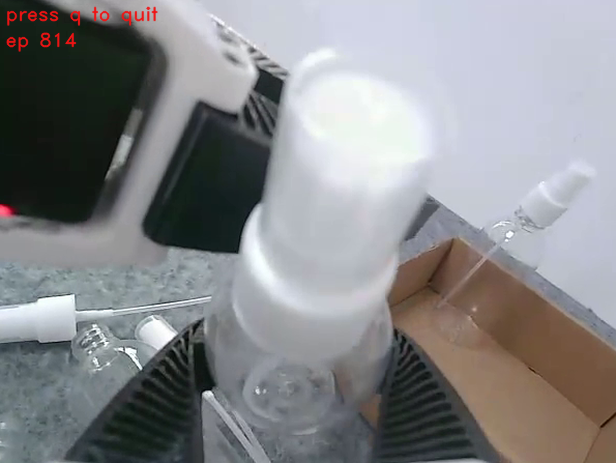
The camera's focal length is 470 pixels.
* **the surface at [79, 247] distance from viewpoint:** 77 mm
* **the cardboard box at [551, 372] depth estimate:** 324 mm
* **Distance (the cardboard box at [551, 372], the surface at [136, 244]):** 329 mm
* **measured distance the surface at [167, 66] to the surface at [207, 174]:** 17 mm
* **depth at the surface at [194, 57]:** 66 mm
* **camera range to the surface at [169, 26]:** 63 mm
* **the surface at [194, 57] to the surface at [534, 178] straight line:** 456 mm
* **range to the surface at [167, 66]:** 66 mm
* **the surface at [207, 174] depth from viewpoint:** 75 mm
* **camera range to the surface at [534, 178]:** 455 mm
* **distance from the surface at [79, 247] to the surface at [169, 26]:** 38 mm
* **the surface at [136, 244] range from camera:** 81 mm
